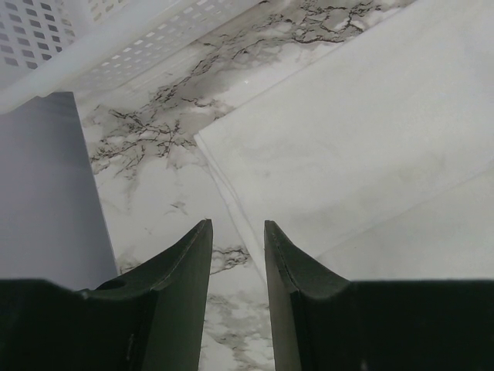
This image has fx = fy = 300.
With the camera held level facing south, which way from centre lies the basket at (96, 53), west or east?

east

A puck slides from the basket at (96, 53) horizontally toward the left border of the image. Will it go over the image's central vertical line?

no

